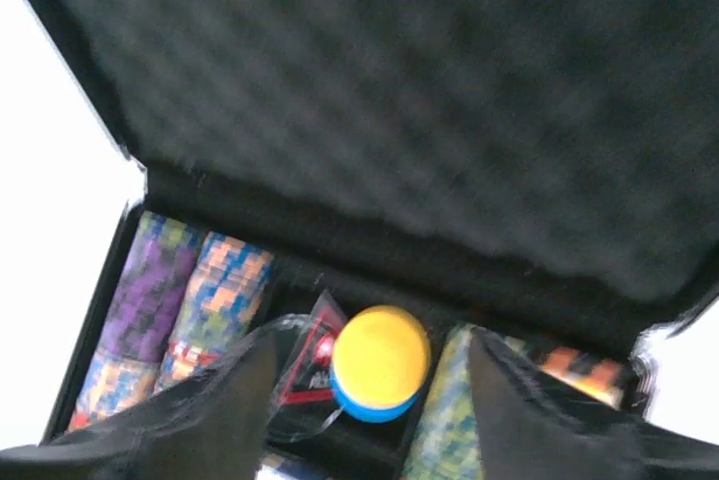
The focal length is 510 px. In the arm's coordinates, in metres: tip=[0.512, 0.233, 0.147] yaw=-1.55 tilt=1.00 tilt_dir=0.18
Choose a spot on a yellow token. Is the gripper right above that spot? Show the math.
Yellow token: pixel (381, 359)
Spot straight below the gripper: (421, 332)
Offset right in the picture ~ -0.020 m
Offset up in the picture ~ -0.014 m
Picture right, in the arm's axes = (cos(yaw), sin(yaw)) = (cos(-1.55), sin(-1.55)) = (0.021, -1.000)
Picture up, in the arm's axes = (-sin(yaw), cos(yaw)) = (1.000, 0.021)
Move = offset right * picture right + offset up * picture up = -0.020 * (0.021, -1.000) + (-0.014) * (1.000, 0.021) = (-0.014, 0.020) m
Target = tip + move = (0.512, 0.233) + (-0.014, 0.020) = (0.498, 0.253) m
Length of the move = sqrt((-0.014)**2 + 0.020**2) = 0.024 m
Lined up (within 0.02 m)? 0.024 >= 0.02, so no
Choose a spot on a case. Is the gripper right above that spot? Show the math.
Case: pixel (522, 168)
Spot straight below the gripper: (421, 332)
Offset right in the picture ~ 0.047 m
Offset up in the picture ~ 0.066 m
Picture right, in the arm's axes = (cos(yaw), sin(yaw)) = (cos(-1.55), sin(-1.55)) = (0.021, -1.000)
Picture up, in the arm's axes = (-sin(yaw), cos(yaw)) = (1.000, 0.021)
Move = offset right * picture right + offset up * picture up = 0.047 * (0.021, -1.000) + 0.066 * (1.000, 0.021) = (0.067, -0.046) m
Target = tip + move = (0.512, 0.233) + (0.067, -0.046) = (0.579, 0.187) m
Length of the move = sqrt(0.067**2 + (-0.046)**2) = 0.081 m
Lined up (within 0.02 m)? 0.081 >= 0.02, so no
